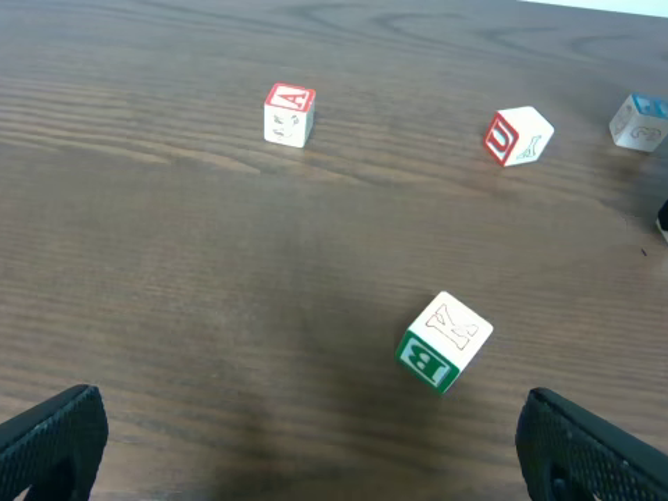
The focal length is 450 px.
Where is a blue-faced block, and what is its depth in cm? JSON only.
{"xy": [642, 120], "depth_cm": 34.1}
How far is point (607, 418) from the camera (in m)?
0.219
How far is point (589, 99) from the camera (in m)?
0.402
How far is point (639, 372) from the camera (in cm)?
23.6
